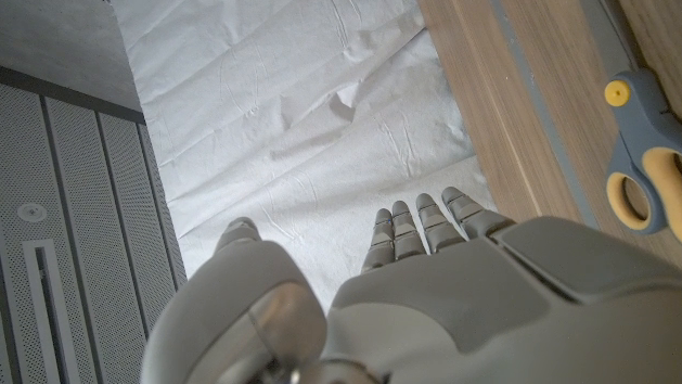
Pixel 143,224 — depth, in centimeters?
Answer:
131.6 centimeters.
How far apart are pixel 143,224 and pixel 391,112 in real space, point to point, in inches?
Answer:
56.7 inches.
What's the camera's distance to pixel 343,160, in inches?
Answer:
24.6 inches.
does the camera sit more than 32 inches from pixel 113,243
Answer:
Yes.
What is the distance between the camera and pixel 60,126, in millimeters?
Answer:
1139 millimeters.
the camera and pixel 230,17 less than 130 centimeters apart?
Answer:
Yes.
